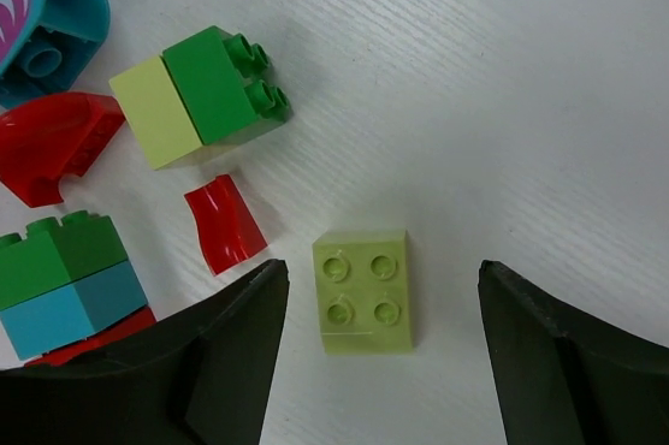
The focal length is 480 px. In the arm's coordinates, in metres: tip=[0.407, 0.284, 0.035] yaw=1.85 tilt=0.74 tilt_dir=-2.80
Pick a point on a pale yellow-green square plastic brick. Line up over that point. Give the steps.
Pale yellow-green square plastic brick: at (365, 290)
Going straight down, the gripper lands at: (383, 263)
Error right in the picture ≈ -0.007 m
Error up in the picture ≈ -0.009 m
Picture right, in the arm's axes = (cos(yaw), sin(yaw)) = (cos(1.85), sin(1.85)) = (-0.276, 0.961)
Picture up, in the arm's axes = (-sin(yaw), cos(yaw)) = (-0.961, -0.276)
Move = error right × picture right + error up × picture up = -0.007 × (-0.276, 0.961) + (-0.009) × (-0.961, -0.276) = (0.011, -0.004) m
Goal = tip + move = (0.407, 0.284) + (0.011, -0.004) = (0.418, 0.280) m
Distance to move = √(0.011² + (-0.004)²) = 0.012 m
Lined up to begin with (within 0.02 m)? 0.012 < 0.02, so yes
